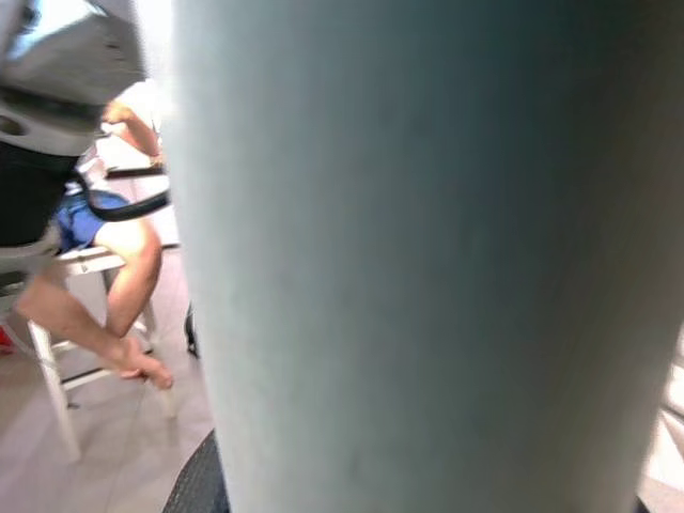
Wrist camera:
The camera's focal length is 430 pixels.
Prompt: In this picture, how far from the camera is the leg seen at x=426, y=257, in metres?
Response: Approximately 0.069 metres.

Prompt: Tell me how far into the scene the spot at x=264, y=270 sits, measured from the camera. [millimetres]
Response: Approximately 65 millimetres.

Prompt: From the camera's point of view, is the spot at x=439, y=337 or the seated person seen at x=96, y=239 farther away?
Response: The seated person seen at x=96, y=239.

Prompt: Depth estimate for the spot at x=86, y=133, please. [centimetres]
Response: Approximately 19.1 centimetres.

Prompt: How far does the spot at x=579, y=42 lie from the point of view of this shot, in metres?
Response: Approximately 0.062 metres.

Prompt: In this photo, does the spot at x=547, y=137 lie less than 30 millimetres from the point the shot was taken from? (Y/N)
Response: N.

